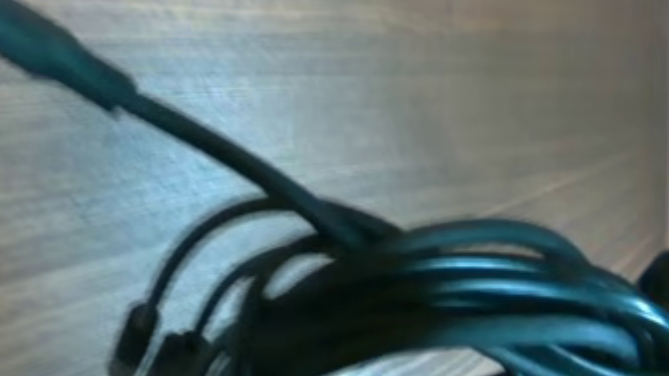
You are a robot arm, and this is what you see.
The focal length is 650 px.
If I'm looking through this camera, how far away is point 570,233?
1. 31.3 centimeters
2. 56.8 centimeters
2
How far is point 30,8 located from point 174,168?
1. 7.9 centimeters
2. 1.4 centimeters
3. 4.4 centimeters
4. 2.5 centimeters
1
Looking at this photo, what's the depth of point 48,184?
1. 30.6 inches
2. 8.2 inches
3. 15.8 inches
2
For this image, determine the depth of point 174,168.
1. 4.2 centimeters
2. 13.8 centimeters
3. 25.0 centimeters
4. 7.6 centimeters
3
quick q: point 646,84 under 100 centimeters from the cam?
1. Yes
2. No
1
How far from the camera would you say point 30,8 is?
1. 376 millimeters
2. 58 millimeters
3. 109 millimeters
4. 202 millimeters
4
